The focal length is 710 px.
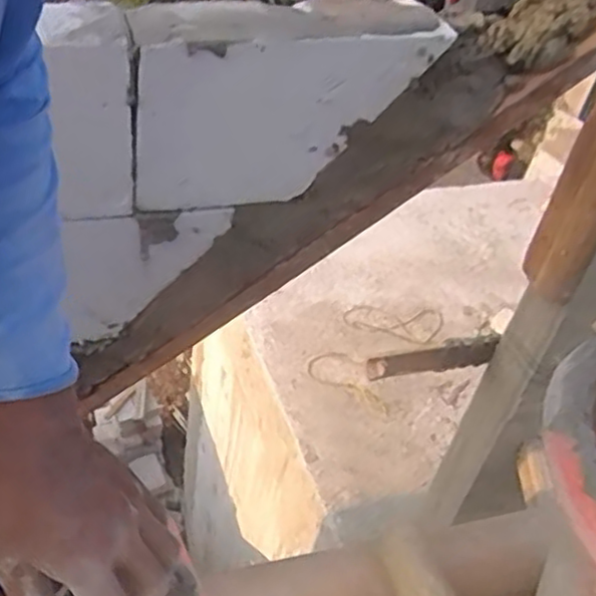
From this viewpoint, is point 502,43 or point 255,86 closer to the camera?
point 255,86

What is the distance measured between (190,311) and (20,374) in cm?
62.2

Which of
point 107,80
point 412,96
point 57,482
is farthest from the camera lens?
point 412,96

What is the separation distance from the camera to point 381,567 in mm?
468

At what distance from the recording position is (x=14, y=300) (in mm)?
350

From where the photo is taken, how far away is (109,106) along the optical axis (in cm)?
75.1

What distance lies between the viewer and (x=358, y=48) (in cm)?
82.2

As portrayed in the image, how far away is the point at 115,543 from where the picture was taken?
35.8cm

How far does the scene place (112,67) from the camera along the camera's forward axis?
0.725 m

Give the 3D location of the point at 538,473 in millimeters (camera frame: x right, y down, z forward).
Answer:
(450, 335, 1397)

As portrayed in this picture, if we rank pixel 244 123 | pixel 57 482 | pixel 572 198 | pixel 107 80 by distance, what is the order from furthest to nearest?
pixel 572 198
pixel 244 123
pixel 107 80
pixel 57 482

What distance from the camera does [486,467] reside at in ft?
5.014

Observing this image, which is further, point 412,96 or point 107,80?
point 412,96

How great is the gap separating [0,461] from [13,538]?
0.040 m

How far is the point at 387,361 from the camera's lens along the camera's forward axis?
1356 millimetres

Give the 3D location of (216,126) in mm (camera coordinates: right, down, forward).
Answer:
(-93, -186, 809)

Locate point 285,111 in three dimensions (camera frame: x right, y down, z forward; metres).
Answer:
(-0.018, -0.204, 0.831)

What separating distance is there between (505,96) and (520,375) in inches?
24.42

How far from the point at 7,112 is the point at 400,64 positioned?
0.589 m

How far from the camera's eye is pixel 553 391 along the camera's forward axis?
0.374 m

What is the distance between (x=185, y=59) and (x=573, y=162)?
2.147 ft

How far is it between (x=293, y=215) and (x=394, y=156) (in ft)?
0.461

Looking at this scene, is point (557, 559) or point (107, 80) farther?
point (107, 80)
